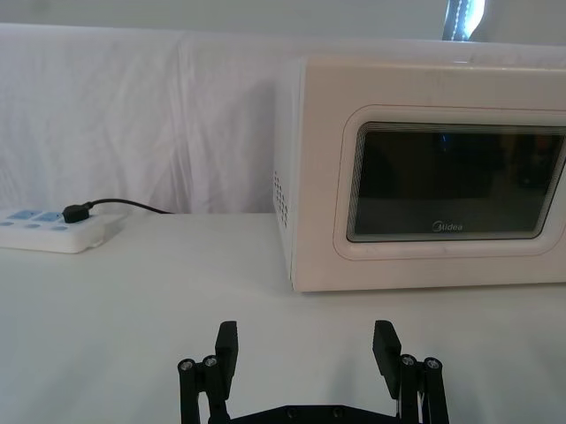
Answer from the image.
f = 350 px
Tell me how far into the scene the point at (112, 225) sits, measured from the camera. No need to be exact. Tell me briefly. 571 mm or so.
Tell me how far into the scene the point at (489, 27) sits, measured from the camera. No need to be exact. Tell me briefly. 854 mm or so.
Tell me how far into the scene the point at (295, 321) sits, measured from the camera. No need to be exact. Tell me briefly. 358 mm or so.
